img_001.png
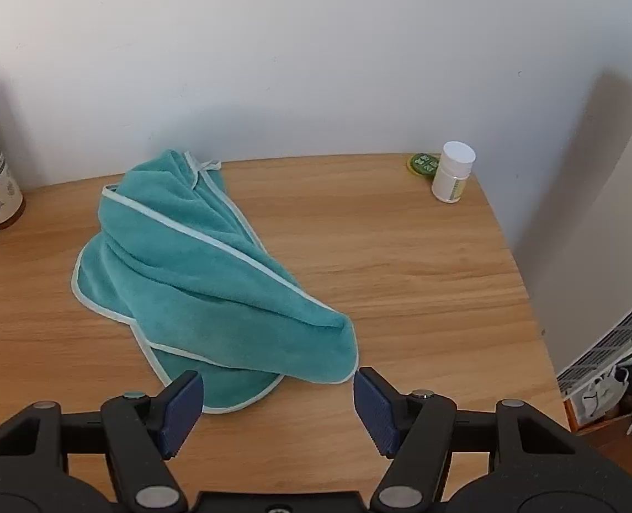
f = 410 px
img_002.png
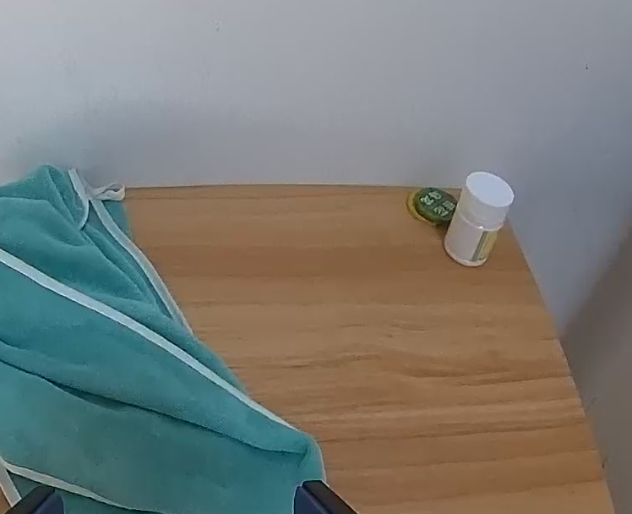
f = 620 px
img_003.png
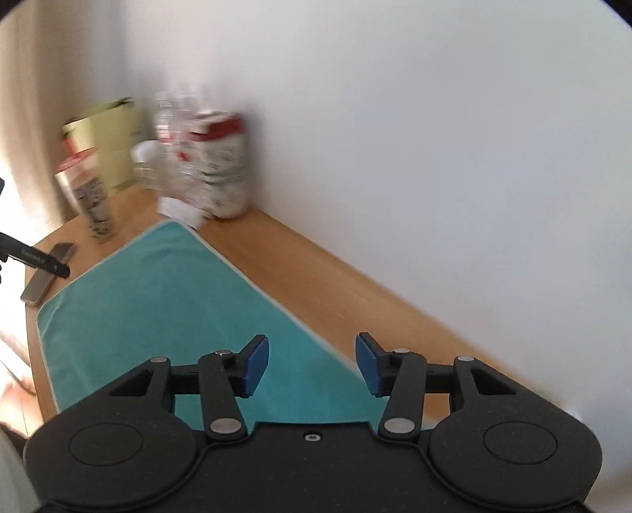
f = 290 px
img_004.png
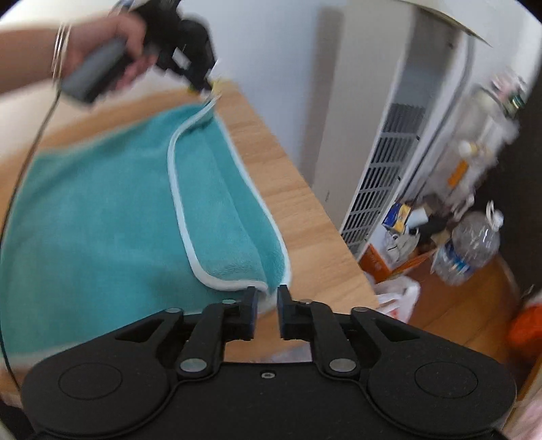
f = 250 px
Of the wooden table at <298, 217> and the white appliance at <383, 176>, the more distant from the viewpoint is the white appliance.
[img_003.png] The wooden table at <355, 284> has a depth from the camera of 35.4 cm.
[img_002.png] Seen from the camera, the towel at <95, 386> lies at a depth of 36.6 cm.
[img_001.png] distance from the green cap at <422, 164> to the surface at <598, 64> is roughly 30.6 cm
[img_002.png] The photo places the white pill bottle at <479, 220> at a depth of 47.8 cm.
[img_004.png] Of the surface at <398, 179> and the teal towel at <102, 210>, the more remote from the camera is the surface at <398, 179>.
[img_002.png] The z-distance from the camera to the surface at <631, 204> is 62.4 cm.
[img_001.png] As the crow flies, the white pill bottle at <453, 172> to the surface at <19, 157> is 56.4 cm.
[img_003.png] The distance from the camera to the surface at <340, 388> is 25.6 cm.
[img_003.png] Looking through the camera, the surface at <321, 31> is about 22.2 cm away.
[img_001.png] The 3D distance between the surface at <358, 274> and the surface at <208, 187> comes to 20.4 cm.
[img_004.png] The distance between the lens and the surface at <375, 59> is 27.7 cm.
